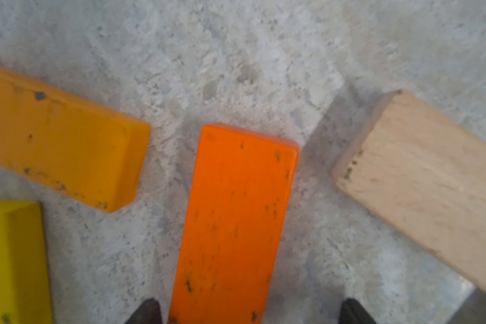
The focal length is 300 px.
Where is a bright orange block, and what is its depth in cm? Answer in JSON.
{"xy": [244, 170], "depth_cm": 8.3}
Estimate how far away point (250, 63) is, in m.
0.094
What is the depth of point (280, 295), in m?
0.100
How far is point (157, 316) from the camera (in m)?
0.089
